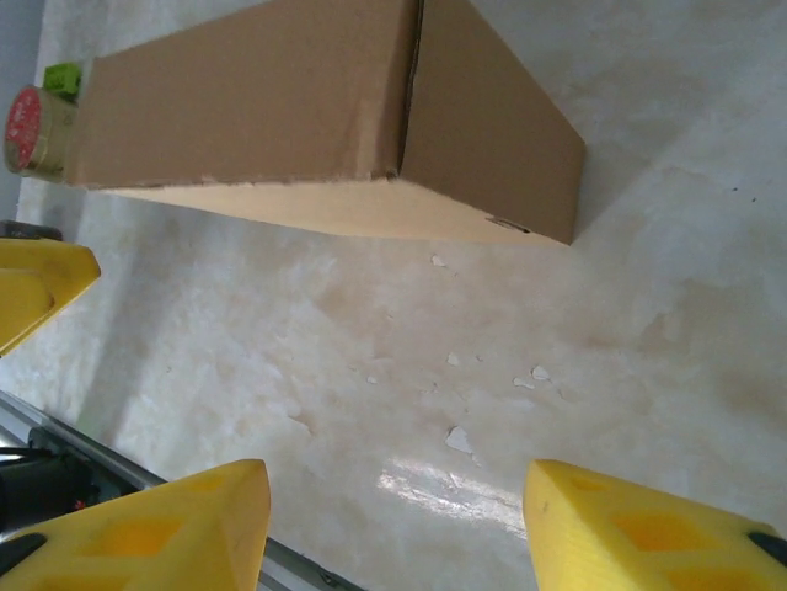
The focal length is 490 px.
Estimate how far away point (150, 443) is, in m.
0.409
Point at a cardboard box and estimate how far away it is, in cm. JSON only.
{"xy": [353, 117], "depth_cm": 11.3}
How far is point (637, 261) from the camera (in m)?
0.215
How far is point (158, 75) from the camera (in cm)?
16.3
